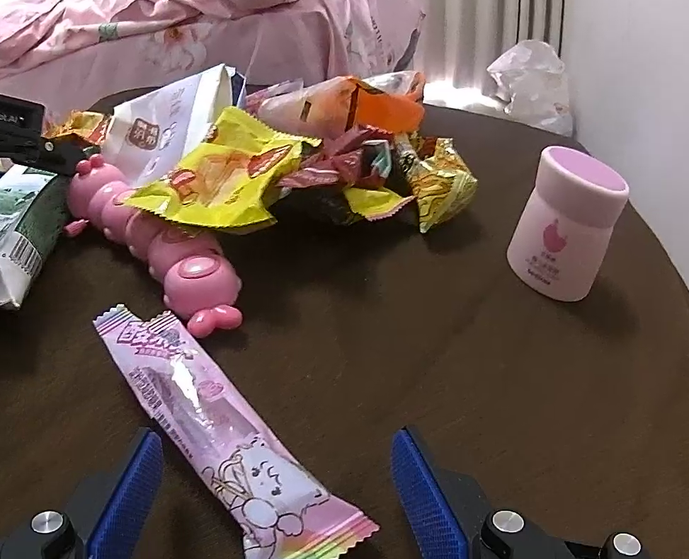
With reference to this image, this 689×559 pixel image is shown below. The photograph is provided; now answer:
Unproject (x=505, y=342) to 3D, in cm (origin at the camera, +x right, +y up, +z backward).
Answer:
(7.2, -2.6, -18.4)

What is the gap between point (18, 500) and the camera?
0.332 feet

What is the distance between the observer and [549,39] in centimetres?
175.1

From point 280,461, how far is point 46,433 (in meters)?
0.089

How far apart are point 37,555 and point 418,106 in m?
0.311

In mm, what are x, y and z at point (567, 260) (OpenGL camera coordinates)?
(112, 12, -199)

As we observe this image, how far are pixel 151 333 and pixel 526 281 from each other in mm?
182

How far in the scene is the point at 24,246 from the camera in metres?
0.167

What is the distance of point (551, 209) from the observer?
0.195 metres

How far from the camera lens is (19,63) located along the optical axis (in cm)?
51.8

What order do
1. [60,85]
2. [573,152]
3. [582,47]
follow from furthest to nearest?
[582,47] > [60,85] > [573,152]

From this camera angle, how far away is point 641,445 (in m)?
0.146

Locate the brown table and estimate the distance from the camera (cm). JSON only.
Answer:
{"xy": [522, 416], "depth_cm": 15.4}

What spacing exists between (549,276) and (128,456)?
20.1 centimetres

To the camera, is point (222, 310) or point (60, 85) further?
point (60, 85)

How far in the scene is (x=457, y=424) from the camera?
0.490ft

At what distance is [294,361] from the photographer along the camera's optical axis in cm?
16.6

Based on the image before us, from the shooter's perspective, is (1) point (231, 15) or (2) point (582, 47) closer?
(1) point (231, 15)
